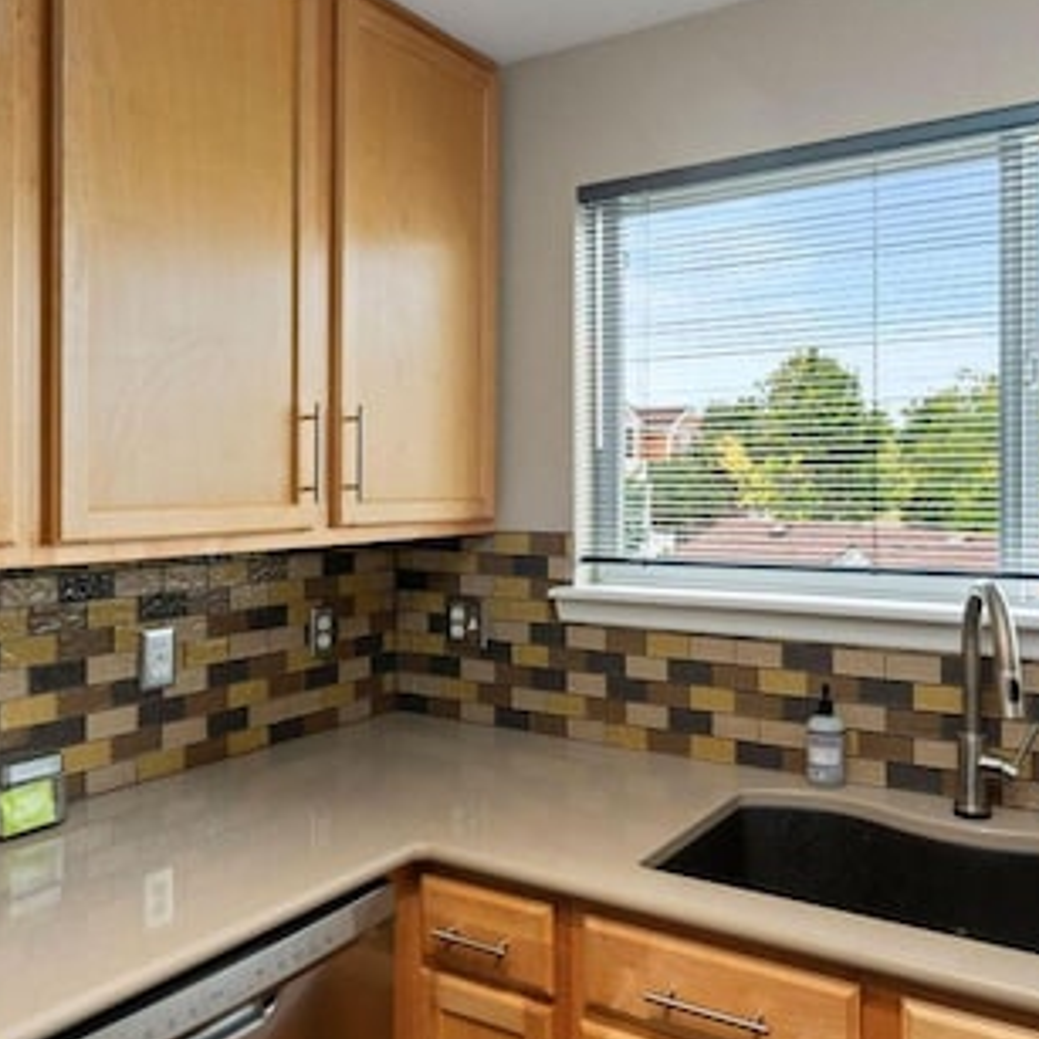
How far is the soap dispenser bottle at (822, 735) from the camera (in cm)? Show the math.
Opposite edges: (826, 683), (826, 787)
Physical size ≈ 18.6 cm
Size in pixels = 787 − 683 = 104 px
Focal length ≈ 1020 px
Distance = focal length × physical size ÷ size in pixels = 1020 × 18.6 ÷ 104 = 182.4 cm
